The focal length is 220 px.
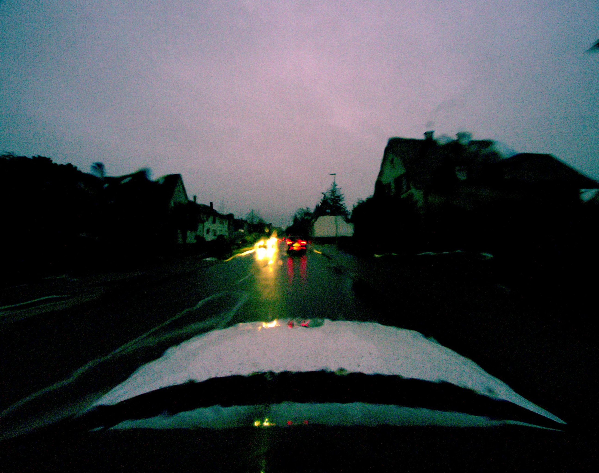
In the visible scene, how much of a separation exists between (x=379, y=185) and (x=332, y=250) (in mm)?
7569

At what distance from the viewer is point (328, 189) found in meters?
25.2

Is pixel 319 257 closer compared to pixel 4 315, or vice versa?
pixel 4 315

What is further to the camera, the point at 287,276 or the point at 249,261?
the point at 249,261

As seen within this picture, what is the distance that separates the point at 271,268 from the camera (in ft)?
37.0

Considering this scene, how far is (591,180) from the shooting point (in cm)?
1920

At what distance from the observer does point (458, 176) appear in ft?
56.3

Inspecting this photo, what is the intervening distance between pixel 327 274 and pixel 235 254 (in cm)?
1398

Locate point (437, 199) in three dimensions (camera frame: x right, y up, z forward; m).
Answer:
(10.04, 2.62, 16.80)

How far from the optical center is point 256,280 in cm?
814

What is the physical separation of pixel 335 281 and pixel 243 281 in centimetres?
322

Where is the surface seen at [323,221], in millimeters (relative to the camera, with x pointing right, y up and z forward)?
(5444, 3817, 62139)

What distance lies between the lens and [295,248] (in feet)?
63.1

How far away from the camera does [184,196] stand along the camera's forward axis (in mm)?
29131

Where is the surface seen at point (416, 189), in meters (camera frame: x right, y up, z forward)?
(8.88, 3.56, 17.62)

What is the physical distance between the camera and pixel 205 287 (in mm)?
7478

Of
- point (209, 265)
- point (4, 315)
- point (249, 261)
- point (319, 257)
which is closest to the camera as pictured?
point (4, 315)

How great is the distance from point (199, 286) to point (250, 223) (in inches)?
2474

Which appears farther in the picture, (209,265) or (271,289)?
(209,265)

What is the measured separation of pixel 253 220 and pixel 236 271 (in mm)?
60627

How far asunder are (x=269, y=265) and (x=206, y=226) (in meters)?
40.2

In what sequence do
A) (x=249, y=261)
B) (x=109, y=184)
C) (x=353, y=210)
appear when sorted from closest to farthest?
(x=249, y=261), (x=353, y=210), (x=109, y=184)

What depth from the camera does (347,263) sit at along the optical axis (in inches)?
487
